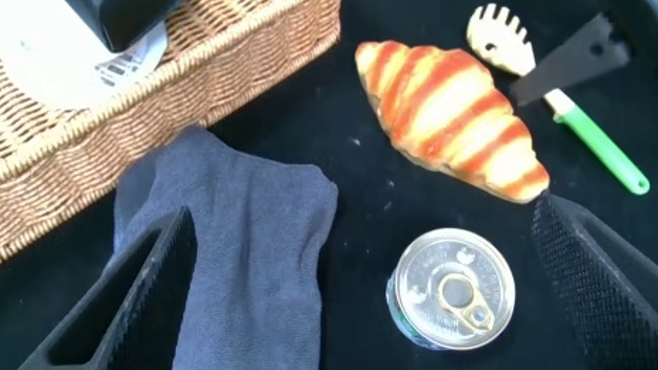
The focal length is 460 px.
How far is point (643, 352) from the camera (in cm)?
8.3
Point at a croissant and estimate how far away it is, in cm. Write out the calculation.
Position in the image: (454, 128)
Edges: (396, 42), (501, 197)
Size in pixels = √((501 - 396)² + (197 - 42)²) = 187 px
True size ≈ 12.3 cm
Distance = focal length × true size / size in pixels = 460 × 12.3 / 187 = 30.3 cm
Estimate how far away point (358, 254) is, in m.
0.285
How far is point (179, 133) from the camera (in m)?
0.281
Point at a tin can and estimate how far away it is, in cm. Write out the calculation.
Position in the image: (451, 287)
Edges: (450, 228), (450, 349)
Size in pixels = 349 - 228 = 121 px
True size ≈ 6.6 cm
Distance = focal length × true size / size in pixels = 460 × 6.6 / 121 = 25.1 cm
